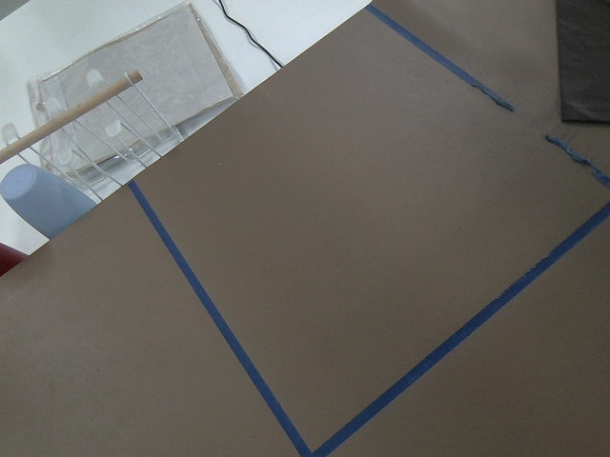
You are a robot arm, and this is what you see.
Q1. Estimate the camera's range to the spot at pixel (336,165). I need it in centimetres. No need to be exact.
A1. 48 centimetres

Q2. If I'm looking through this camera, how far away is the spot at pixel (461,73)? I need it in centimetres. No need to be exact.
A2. 49 centimetres

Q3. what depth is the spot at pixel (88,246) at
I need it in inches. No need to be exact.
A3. 20 inches

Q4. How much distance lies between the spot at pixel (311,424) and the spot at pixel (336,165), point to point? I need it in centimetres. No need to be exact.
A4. 26 centimetres

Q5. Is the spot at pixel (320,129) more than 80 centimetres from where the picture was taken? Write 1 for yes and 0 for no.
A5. 0

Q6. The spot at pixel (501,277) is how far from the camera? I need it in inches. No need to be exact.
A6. 16 inches

